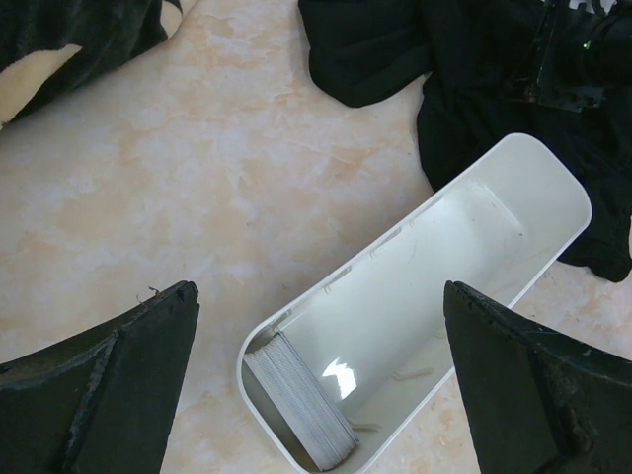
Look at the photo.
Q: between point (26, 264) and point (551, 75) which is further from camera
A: point (551, 75)
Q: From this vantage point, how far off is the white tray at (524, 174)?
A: 40.4 cm
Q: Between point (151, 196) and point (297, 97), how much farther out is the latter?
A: 8.1 cm
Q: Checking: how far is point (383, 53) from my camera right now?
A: 44.4 cm
